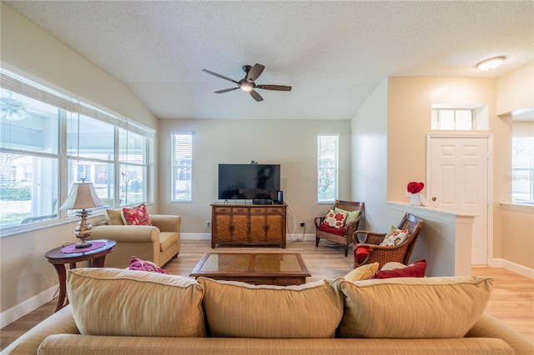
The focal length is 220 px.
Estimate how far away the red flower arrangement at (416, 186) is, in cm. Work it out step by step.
Opposite edges: (406, 187), (424, 187)
Physical span ~ 22.7 cm
Span in pixels = 424 - 406 = 18 px
Distance from the camera = focal length * physical span / span in pixels = 220 * 22.7 / 18 = 277.4 cm
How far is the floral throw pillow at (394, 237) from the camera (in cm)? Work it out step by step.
Opposite edges: (379, 244), (408, 231)
Physical span ~ 36.8 cm
Span in pixels = sqrt((408 - 379)**2 + (244 - 231)**2) = 32 px
Distance from the camera = focal length * physical span / span in pixels = 220 * 36.8 / 32 = 253.0 cm
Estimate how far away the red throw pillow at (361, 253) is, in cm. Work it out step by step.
Opposite edges: (361, 245), (361, 264)
Physical span ~ 20.8 cm
Span in pixels = 264 - 245 = 19 px
Distance from the camera = focal length * physical span / span in pixels = 220 * 20.8 / 19 = 240.8 cm
